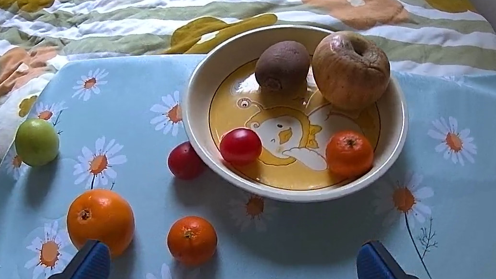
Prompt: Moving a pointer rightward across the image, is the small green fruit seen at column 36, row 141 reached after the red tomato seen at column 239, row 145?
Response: No.

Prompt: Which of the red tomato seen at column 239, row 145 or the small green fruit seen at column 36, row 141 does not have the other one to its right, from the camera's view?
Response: The red tomato.

